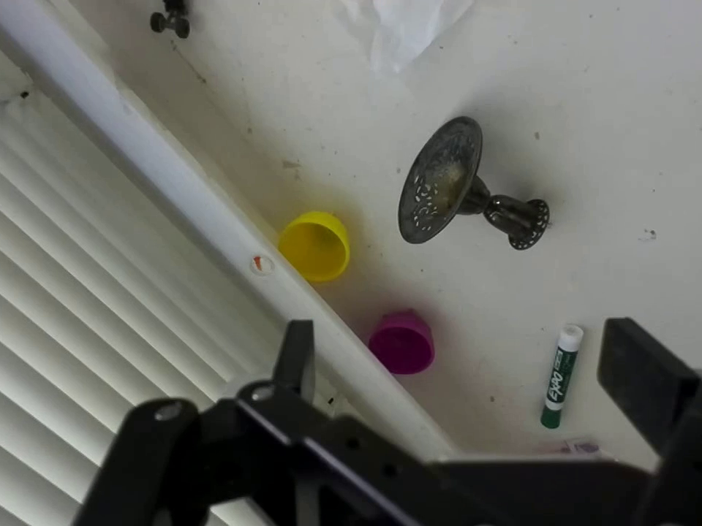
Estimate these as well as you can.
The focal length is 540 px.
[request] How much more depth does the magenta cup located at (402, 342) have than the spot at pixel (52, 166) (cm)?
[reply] It's 14.7 cm farther away.
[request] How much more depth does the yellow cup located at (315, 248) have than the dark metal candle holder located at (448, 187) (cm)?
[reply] It's 8.7 cm farther away.
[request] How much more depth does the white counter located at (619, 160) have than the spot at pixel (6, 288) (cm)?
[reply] It's 7.5 cm farther away.
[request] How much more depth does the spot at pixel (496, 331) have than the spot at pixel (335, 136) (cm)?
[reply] It's 6.8 cm farther away.
